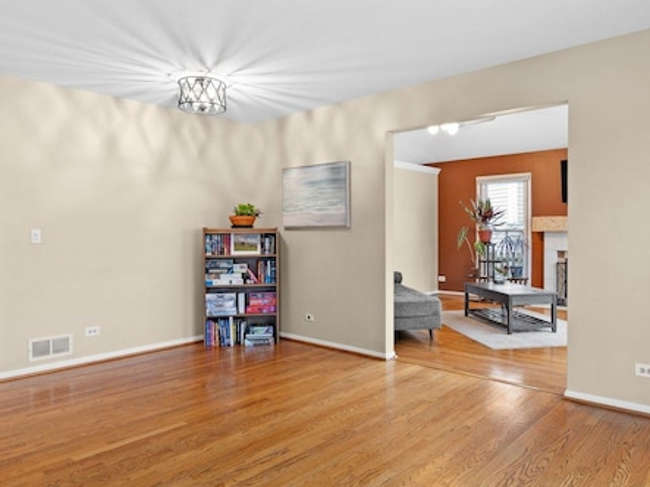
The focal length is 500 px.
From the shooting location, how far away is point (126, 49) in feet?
11.8

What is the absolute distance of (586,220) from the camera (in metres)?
3.51

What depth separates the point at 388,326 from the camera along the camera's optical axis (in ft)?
15.8

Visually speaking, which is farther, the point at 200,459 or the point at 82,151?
the point at 82,151

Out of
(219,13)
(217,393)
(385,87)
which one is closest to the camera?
(219,13)

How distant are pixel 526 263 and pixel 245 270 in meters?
5.24

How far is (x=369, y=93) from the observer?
15.7 feet

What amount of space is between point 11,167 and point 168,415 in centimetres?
258

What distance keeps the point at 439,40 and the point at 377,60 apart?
559 mm

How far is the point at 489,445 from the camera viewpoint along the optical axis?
9.28 ft

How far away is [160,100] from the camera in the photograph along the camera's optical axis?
16.5ft

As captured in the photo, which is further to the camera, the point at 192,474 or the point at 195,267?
the point at 195,267

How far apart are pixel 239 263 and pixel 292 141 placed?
1488mm

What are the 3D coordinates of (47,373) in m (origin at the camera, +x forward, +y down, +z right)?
(4.48, 1.14, -2.43)

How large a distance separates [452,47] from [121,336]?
4.03m

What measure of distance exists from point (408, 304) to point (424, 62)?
261 centimetres

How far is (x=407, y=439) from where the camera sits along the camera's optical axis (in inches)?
116

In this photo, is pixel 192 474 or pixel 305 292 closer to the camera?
pixel 192 474

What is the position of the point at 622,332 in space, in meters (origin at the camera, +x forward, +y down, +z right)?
(3.35, 0.61, 2.05)

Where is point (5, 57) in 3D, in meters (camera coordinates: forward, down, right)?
(3.84, -1.39, -2.40)

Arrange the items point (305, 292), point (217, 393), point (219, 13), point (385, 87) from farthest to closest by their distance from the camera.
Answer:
point (305, 292), point (385, 87), point (217, 393), point (219, 13)

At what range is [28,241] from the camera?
14.5ft

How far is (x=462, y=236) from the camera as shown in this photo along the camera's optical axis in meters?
9.17
